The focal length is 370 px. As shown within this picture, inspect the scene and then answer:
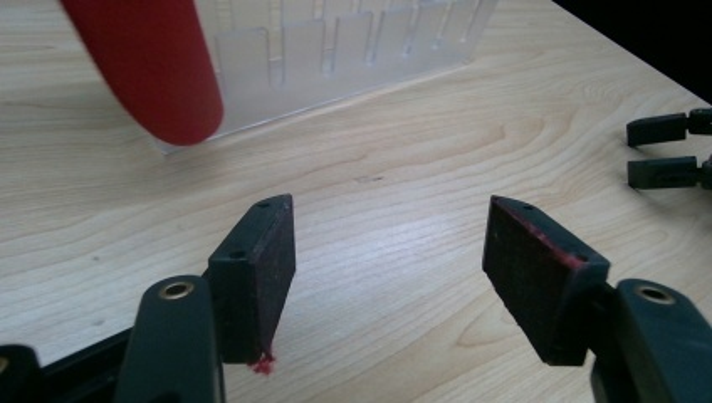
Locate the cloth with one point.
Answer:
(151, 68)

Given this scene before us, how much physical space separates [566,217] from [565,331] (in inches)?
10.03

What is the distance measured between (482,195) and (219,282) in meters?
0.259

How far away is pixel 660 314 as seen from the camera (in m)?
0.062

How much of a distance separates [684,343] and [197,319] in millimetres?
78

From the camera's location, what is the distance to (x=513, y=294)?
0.093m

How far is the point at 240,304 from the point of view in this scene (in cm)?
7.4

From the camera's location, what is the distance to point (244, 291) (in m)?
0.074

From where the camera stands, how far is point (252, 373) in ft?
0.622

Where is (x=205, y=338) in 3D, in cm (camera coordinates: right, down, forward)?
(-2.4, 2.2, 5.7)

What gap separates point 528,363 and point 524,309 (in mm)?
162

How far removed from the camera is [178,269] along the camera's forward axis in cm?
20.5

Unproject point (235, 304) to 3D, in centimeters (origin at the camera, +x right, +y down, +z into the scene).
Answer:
(-2.5, 2.1, 7.4)

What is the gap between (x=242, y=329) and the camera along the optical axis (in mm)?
76

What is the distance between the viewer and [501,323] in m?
0.233
